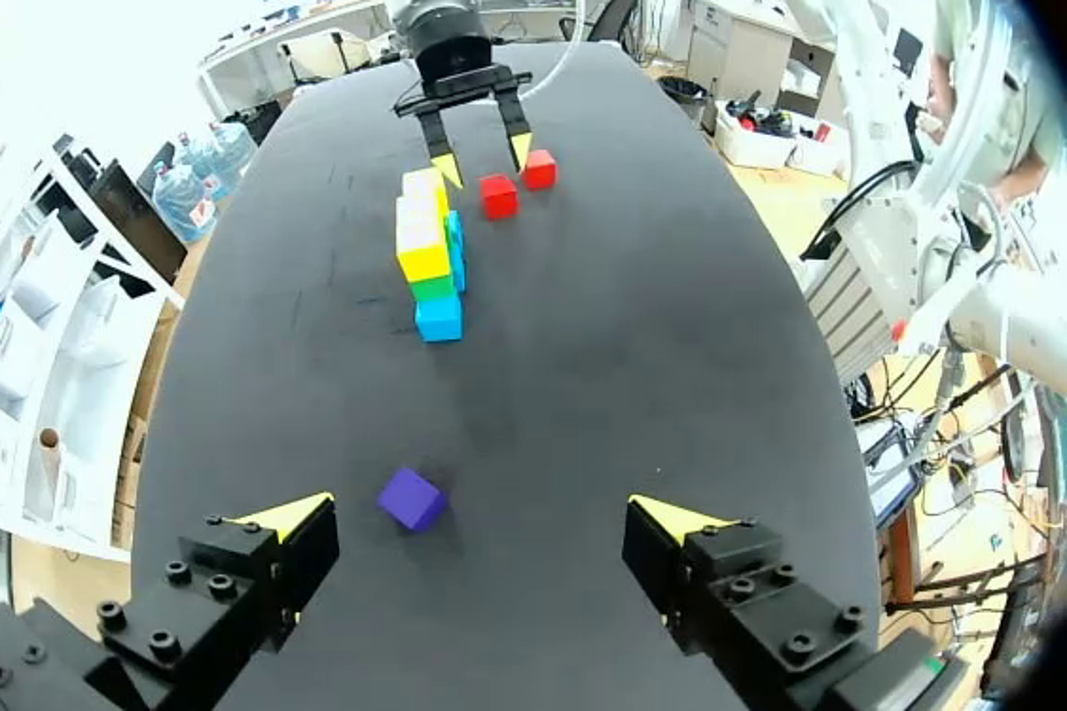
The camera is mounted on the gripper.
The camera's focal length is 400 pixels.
Question: Suppose a haze effect is added that grows stronger toward the top of the picture; which of the yellow cube near (419, 228) or the purple cube near (412, 499) looks hazier?
Answer: the yellow cube

Question: If y counts upward from the bottom of the image, does max(y of the purple cube near (412, 499), y of the red cube near (501, 200)) equal the y of the purple cube near (412, 499)?
Answer: no

